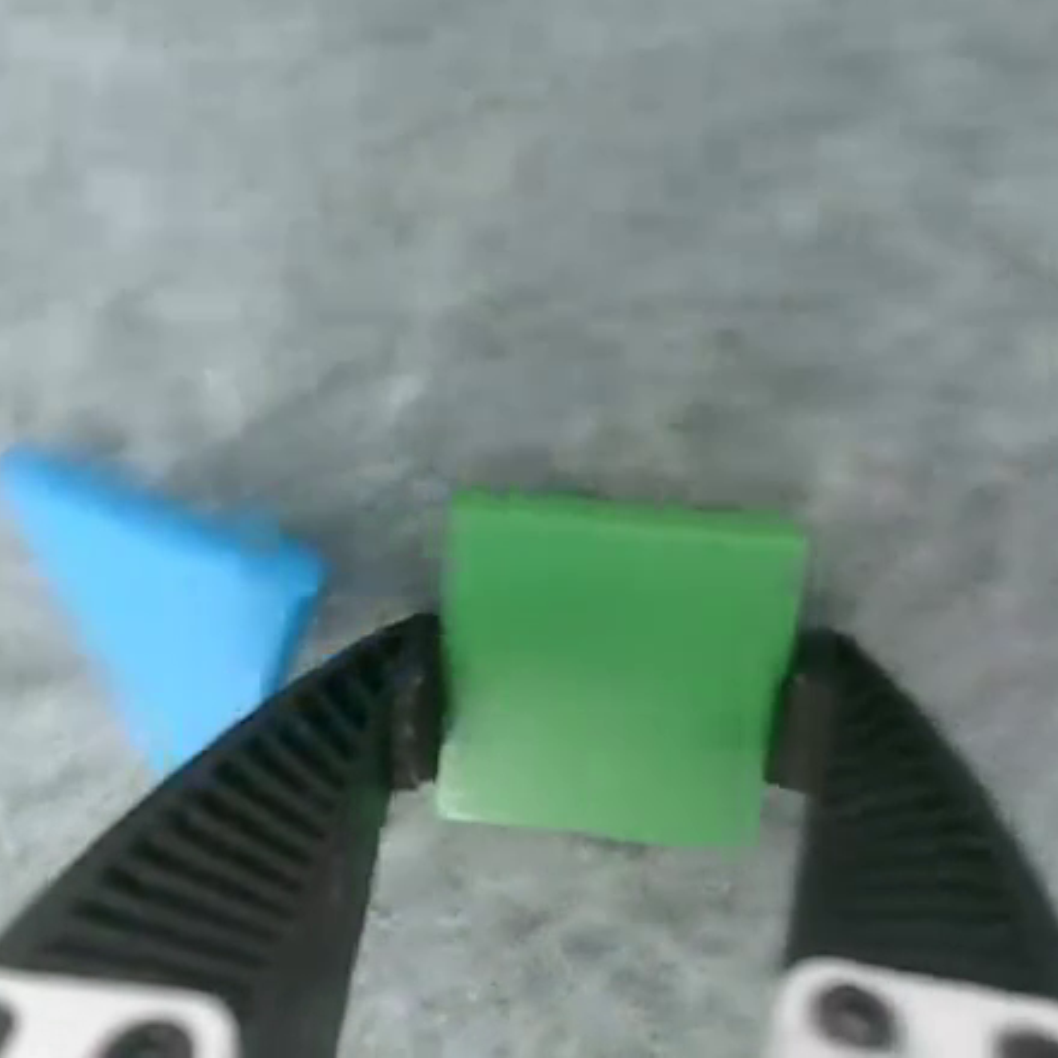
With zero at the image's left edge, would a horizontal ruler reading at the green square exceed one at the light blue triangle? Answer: yes
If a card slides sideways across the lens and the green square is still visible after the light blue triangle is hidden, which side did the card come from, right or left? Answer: left
